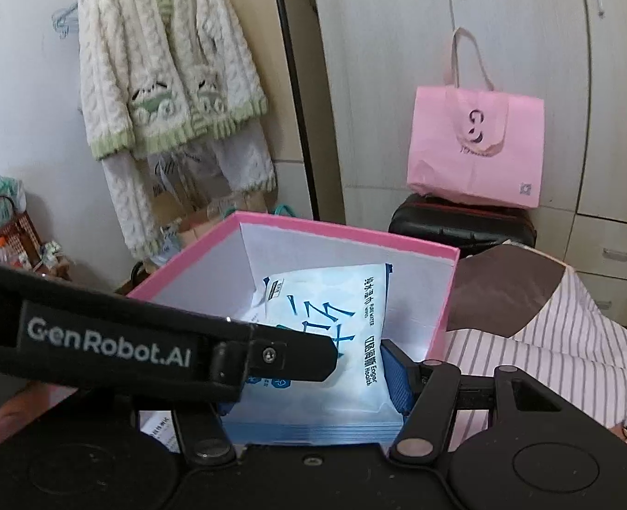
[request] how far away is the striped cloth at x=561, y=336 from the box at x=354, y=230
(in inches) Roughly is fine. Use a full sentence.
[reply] Going straight from the box at x=354, y=230 to the striped cloth at x=561, y=336 covers 11 inches.
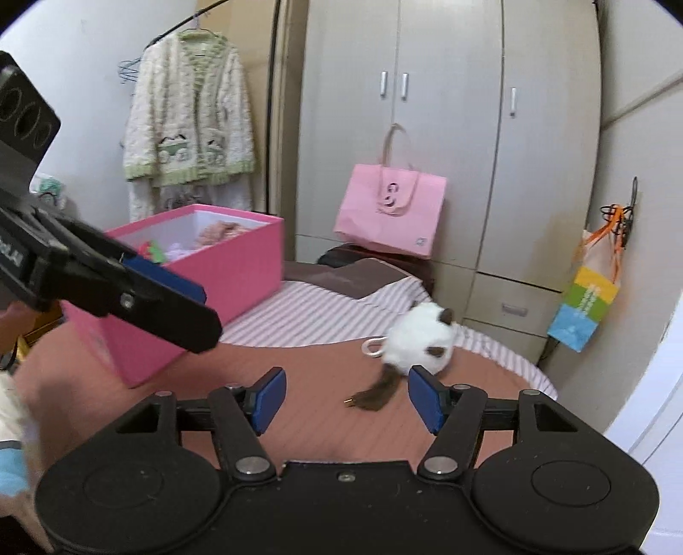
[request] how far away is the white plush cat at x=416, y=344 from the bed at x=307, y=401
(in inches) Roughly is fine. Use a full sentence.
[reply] Going straight from the bed at x=307, y=401 to the white plush cat at x=416, y=344 covers 5 inches.
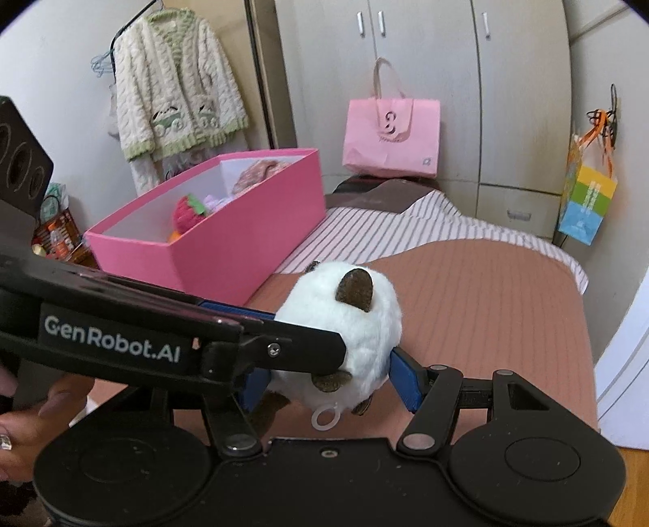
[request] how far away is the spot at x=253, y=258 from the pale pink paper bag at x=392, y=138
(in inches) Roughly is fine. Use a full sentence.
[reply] Going straight from the pale pink paper bag at x=392, y=138 to the spot at x=253, y=258 covers 30 inches.
